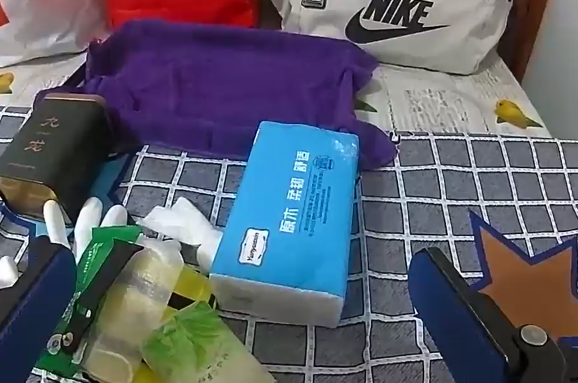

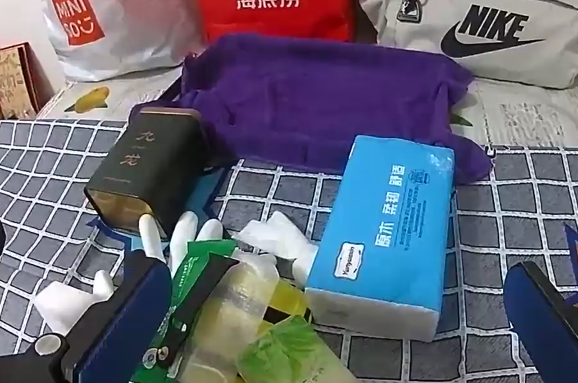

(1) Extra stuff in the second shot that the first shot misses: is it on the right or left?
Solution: Left.
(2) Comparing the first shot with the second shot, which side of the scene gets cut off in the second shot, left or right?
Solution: Right.
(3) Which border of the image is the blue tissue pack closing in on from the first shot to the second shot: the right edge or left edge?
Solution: Right edge.
